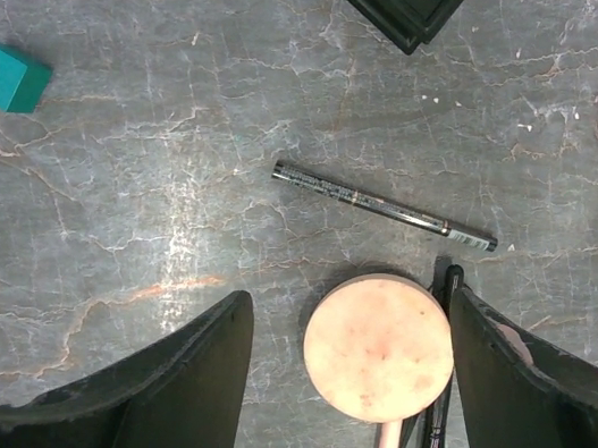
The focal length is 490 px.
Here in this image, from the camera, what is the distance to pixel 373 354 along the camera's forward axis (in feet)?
0.93

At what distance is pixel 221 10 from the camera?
268mm

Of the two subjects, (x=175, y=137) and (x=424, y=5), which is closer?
(x=424, y=5)

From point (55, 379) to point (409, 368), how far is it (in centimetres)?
20.8

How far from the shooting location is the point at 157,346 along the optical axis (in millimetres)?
103

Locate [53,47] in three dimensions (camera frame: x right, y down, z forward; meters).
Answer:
(-0.124, -0.090, 0.269)

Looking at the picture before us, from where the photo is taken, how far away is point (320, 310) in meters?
0.28

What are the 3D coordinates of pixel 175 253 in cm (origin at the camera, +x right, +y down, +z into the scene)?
(-7.0, 1.7, 29.0)

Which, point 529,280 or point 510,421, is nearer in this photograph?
point 510,421

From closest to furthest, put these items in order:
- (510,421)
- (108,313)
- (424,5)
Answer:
(510,421) < (424,5) < (108,313)

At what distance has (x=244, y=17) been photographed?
0.27 m

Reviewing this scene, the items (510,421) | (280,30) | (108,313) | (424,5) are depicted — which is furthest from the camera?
(108,313)

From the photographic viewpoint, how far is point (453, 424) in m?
0.32

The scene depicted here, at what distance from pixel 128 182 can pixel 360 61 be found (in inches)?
5.67

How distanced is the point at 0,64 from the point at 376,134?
187 mm

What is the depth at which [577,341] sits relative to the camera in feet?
1.01

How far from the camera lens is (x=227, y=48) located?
0.890ft

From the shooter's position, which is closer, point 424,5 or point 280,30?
point 424,5

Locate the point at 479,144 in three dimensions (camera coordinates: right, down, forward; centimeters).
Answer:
(10.8, -4.8, 28.4)

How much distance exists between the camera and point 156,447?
3.08 inches

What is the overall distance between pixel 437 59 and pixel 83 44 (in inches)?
7.45

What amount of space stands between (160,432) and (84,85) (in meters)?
0.24

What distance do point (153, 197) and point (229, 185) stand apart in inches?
1.66
